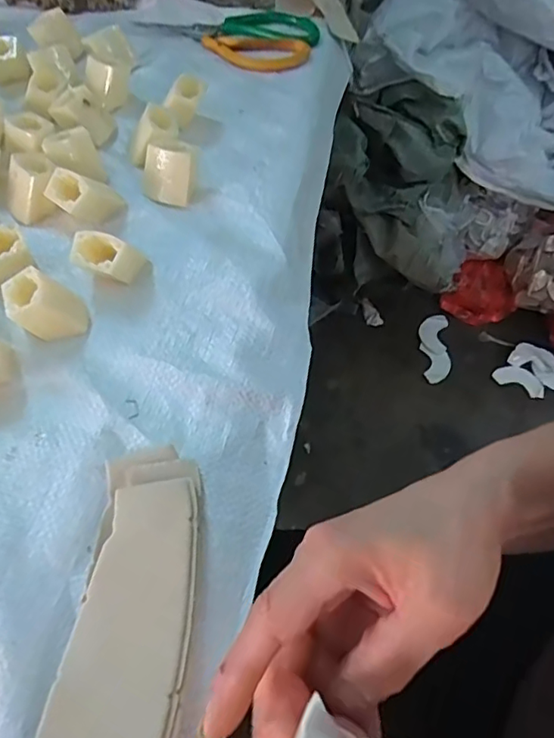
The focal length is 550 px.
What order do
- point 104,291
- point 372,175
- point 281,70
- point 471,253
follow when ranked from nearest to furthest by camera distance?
point 104,291
point 281,70
point 372,175
point 471,253

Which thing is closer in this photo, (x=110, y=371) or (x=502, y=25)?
(x=110, y=371)

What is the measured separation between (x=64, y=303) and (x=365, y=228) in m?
0.82

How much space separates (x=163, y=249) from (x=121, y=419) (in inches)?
5.55

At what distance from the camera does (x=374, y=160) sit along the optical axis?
100.3 cm

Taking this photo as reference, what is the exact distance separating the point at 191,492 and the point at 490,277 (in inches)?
46.45

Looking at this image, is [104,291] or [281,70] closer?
[104,291]

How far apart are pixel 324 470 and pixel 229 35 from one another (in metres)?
0.75

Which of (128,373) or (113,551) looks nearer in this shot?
(113,551)

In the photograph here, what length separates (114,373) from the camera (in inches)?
13.39

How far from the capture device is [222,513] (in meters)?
0.30

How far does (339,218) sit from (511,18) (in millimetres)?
483

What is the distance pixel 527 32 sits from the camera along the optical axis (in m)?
1.05

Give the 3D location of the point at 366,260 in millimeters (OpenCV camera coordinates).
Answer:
(180, -218, 1111)

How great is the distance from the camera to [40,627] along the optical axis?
0.26 m

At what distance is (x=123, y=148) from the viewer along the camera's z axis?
466mm

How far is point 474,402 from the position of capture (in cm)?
117.2

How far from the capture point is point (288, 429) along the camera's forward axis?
32.9 cm

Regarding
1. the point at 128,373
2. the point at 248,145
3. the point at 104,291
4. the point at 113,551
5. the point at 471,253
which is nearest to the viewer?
the point at 113,551

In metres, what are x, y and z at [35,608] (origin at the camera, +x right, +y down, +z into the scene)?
(-0.113, 0.112, 0.260)

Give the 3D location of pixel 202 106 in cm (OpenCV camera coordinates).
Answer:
(-6.5, -22.8, 48.2)

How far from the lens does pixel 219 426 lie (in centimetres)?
32.3

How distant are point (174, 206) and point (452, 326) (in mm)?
976
